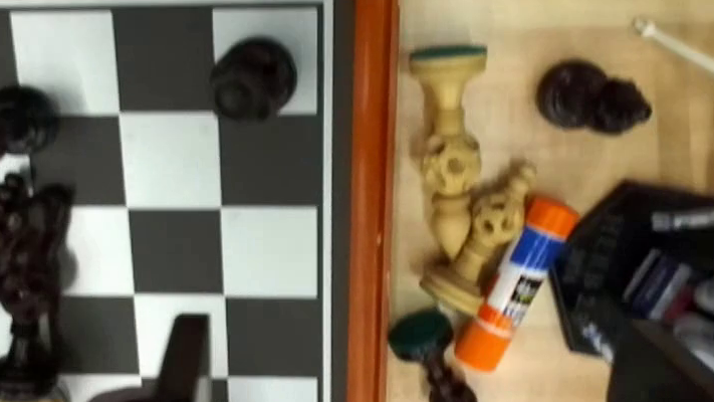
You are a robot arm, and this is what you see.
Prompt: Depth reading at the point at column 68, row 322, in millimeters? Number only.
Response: 311

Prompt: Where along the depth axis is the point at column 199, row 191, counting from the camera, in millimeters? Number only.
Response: 301

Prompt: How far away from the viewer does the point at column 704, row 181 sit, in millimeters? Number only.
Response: 334

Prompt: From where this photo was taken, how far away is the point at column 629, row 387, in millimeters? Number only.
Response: 160

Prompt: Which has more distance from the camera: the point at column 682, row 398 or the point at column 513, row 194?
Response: point at column 513, row 194

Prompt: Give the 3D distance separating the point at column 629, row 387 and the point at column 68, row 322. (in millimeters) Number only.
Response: 239

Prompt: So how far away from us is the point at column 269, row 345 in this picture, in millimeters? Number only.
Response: 318

